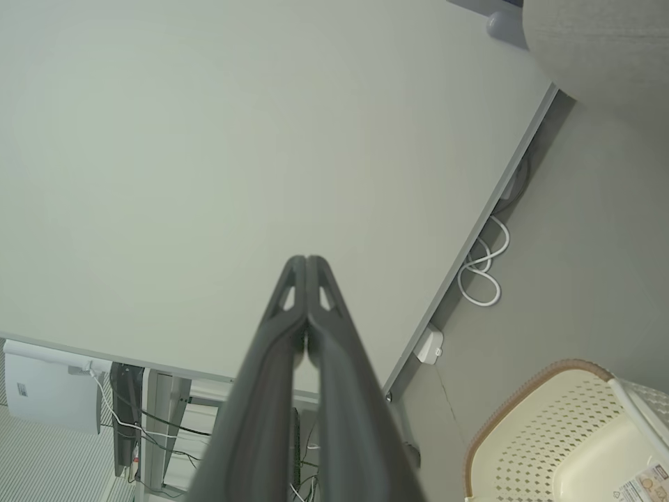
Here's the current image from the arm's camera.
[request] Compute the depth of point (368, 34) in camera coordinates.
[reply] 56.6 centimeters.
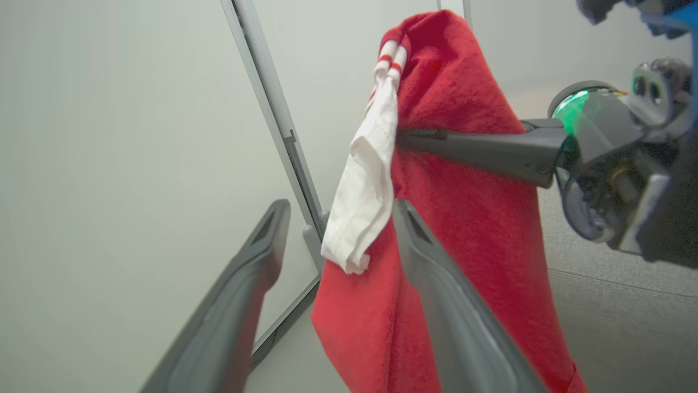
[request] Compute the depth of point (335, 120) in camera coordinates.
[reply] 82.0 centimeters.
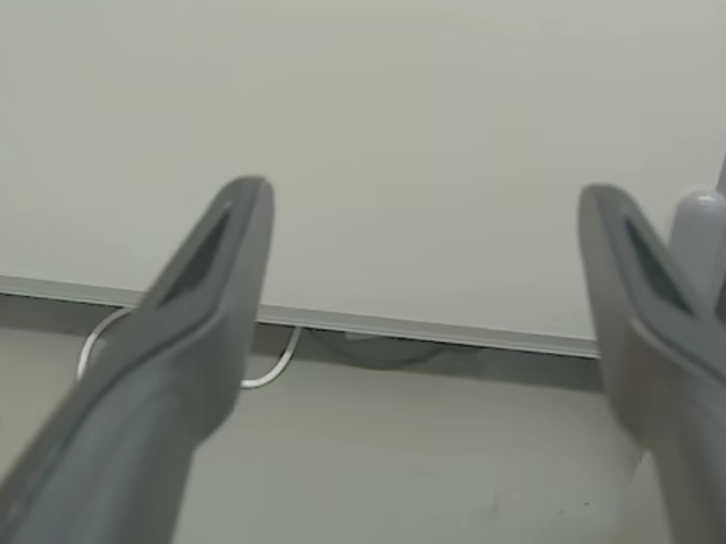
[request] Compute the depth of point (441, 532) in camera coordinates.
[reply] 63.9 centimeters.
